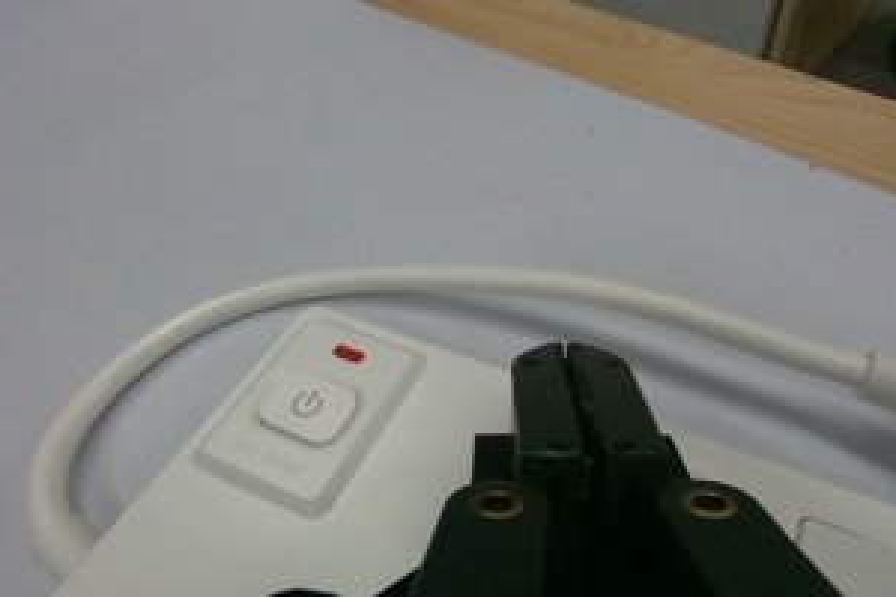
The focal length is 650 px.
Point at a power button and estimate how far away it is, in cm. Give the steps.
Pixel: (312, 404)
Endpoints: (296, 436), (320, 378)
Apparent size = √((320 − 296)² + (436 − 378)²) = 63 px
Actual size ≈ 1.2 cm
Depth = focal length × actual size / apparent size = 650 × 1.2 / 63 = 12.4 cm
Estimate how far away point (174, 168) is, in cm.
21.8
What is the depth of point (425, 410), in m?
0.121
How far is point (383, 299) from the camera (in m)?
0.174
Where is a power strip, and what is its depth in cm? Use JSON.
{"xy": [297, 497], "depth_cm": 10.9}
